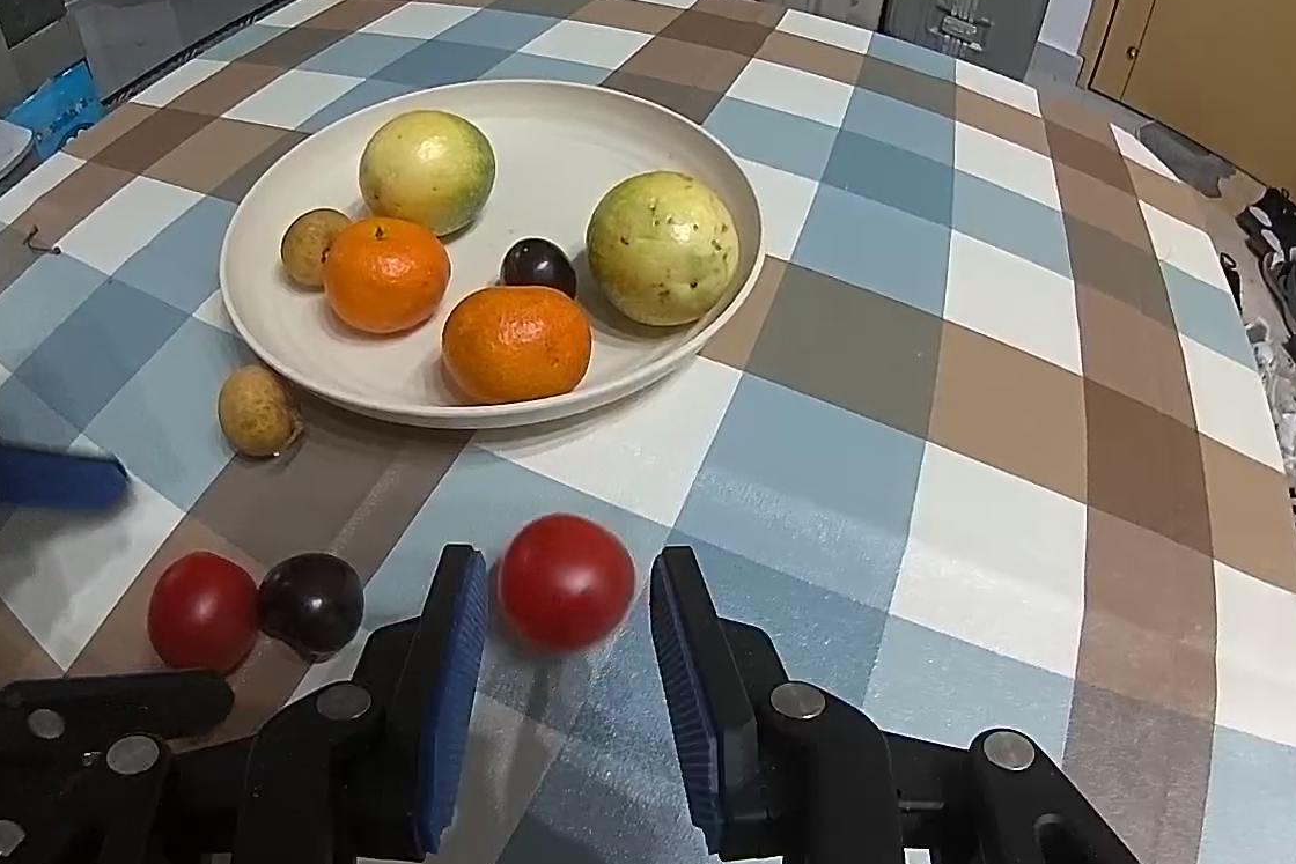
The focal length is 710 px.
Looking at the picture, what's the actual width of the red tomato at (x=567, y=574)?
28 millimeters
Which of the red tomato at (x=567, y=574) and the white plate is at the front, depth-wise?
The red tomato is the nearer one.
